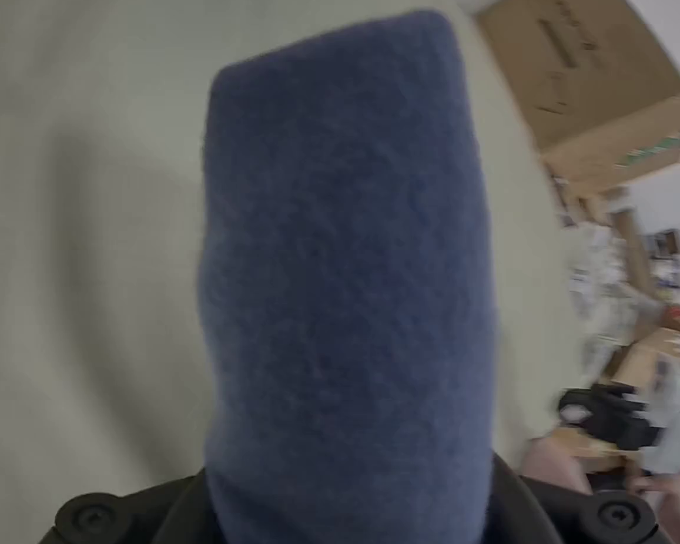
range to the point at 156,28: 6.4 inches
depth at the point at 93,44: 5.3 inches
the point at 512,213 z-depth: 18.6 inches
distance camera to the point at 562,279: 24.2 inches
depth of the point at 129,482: 4.7 inches
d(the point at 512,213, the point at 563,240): 15.0 inches
